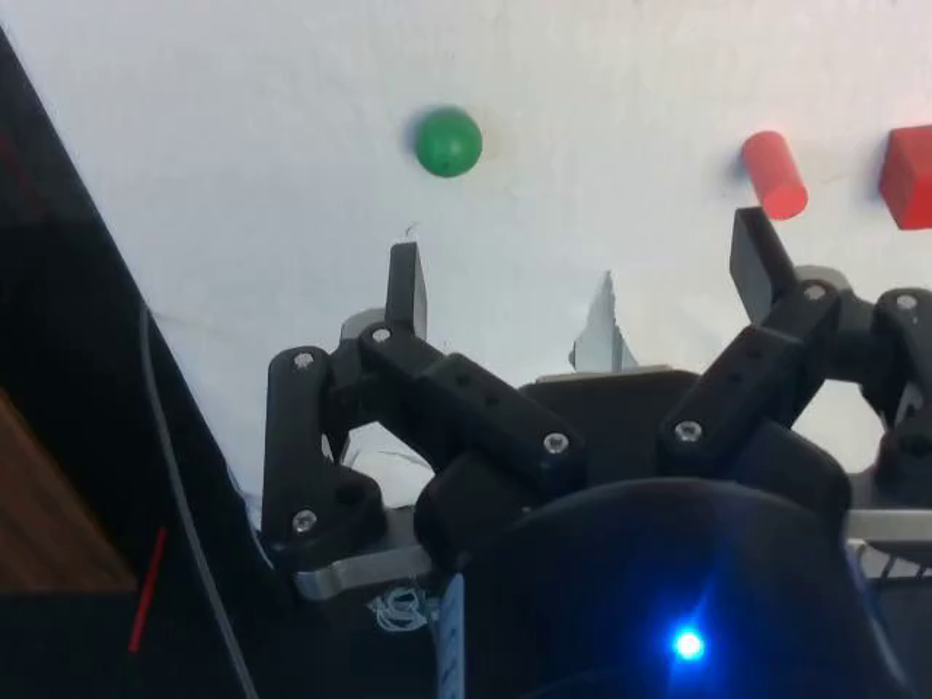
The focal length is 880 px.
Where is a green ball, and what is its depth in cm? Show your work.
Location: (447, 134)
Edge pixels: (449, 108), (449, 176)
Size in pixels = 176 - 108 = 68 px
Physical size ≈ 4.2 cm
Distance = focal length × physical size / size in pixels = 880 × 4.2 / 68 = 54.4 cm
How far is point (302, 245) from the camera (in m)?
0.673
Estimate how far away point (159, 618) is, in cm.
121.4
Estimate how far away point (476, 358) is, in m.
0.763
